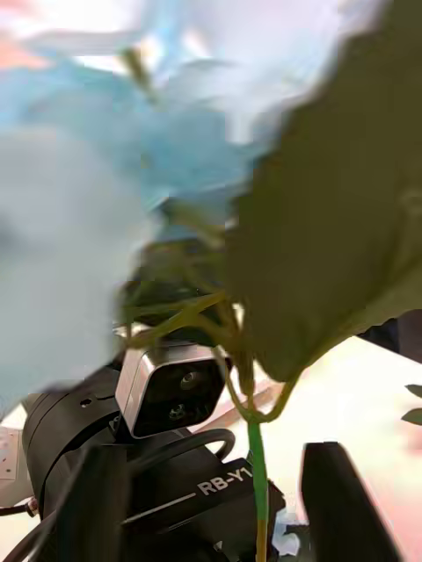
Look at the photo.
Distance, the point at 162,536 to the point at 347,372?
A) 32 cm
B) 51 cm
B)
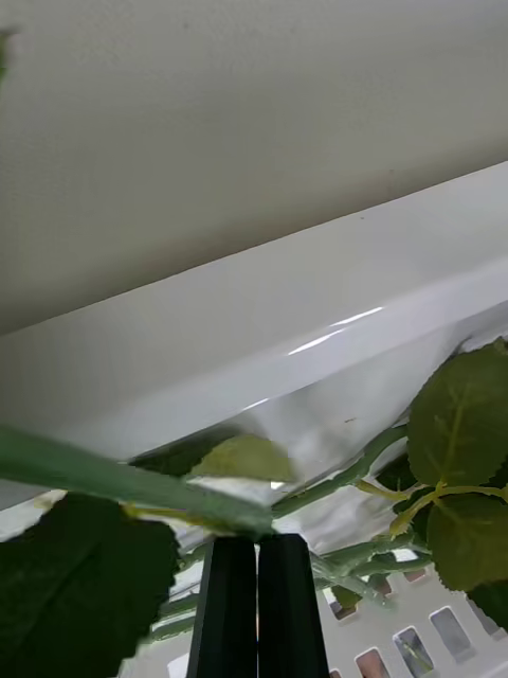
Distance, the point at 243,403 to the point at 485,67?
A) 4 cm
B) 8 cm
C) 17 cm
B)
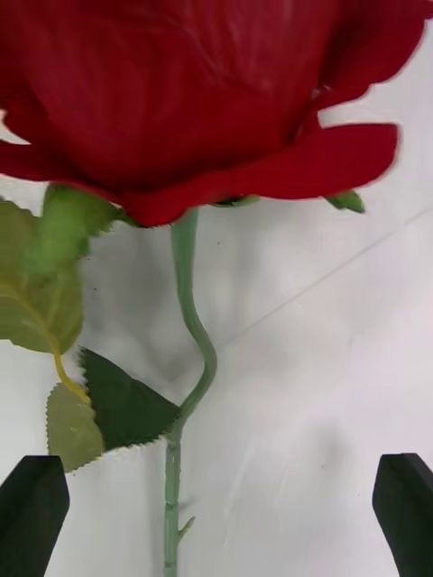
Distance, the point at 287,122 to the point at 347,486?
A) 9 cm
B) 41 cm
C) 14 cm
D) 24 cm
C)
